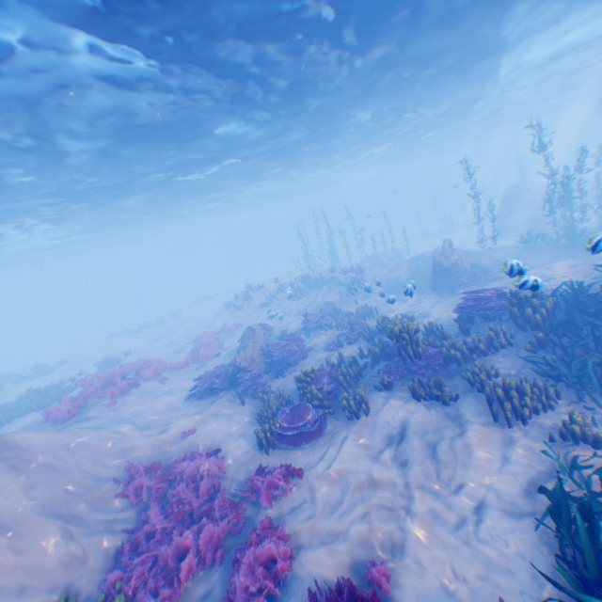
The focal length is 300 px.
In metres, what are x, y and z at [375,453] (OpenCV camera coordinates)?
(1.88, 3.84, 7.56)

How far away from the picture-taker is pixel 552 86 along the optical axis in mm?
29391

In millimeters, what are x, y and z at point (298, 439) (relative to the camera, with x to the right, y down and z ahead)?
(-67, 3979, 8633)

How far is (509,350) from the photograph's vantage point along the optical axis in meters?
8.85

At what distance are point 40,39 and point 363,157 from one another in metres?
34.9

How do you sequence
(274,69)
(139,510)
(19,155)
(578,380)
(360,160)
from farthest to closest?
(360,160)
(19,155)
(274,69)
(139,510)
(578,380)

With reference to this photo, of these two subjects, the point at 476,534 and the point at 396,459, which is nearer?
the point at 476,534

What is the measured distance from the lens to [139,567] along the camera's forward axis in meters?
5.74

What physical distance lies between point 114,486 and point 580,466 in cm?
1033

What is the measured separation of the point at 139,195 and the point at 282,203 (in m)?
38.1

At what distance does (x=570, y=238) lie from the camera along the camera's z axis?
17703 millimetres

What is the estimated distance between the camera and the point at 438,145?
44.9 meters

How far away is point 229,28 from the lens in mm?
10039

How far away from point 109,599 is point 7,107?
15.2m

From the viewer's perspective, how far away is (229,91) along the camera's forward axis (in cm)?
1391

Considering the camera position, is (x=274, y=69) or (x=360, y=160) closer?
(x=274, y=69)

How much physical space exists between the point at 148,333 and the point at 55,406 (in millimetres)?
20417

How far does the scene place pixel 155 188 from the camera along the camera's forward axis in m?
25.8

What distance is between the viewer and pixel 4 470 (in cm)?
636

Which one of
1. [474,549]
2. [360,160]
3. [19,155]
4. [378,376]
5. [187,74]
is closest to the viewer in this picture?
[474,549]

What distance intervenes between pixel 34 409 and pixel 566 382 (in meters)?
23.7

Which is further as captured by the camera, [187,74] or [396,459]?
[187,74]

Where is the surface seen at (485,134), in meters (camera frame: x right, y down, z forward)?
(29.34, -26.35, 47.78)
